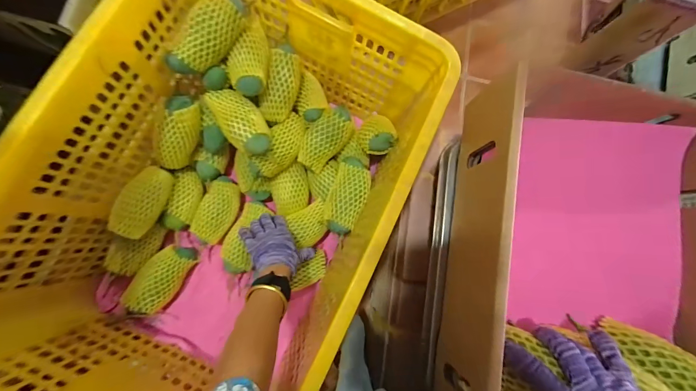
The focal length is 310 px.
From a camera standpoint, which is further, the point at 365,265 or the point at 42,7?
the point at 42,7

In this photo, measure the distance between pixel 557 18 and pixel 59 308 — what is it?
1168mm

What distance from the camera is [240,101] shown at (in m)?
0.504

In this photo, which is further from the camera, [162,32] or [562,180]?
[562,180]

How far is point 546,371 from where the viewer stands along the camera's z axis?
0.272 metres

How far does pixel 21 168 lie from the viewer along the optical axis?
327mm

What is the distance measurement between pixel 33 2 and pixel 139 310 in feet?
1.654

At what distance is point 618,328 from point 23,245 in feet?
2.353

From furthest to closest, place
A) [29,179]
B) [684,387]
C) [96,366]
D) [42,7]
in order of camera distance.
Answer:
[42,7], [96,366], [29,179], [684,387]

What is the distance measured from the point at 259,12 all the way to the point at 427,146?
0.362 m

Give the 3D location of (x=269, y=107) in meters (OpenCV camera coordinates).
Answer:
(-0.134, -0.151, 0.525)

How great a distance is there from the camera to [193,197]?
0.571 meters

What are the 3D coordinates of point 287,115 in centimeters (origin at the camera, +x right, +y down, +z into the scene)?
(-10.7, -14.1, 54.1)

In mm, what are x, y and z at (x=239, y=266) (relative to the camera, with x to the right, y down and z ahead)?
(-197, 129, 555)

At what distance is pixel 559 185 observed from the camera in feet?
1.973

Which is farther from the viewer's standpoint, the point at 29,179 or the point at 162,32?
the point at 162,32

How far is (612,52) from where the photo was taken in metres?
0.352

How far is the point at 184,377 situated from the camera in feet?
1.576

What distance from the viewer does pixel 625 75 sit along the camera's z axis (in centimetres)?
60.0

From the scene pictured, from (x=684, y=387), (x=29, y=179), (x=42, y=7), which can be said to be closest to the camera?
(x=684, y=387)

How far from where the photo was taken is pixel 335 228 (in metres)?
0.543

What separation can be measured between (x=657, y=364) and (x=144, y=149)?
74.5cm

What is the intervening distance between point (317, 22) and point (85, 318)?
0.603m
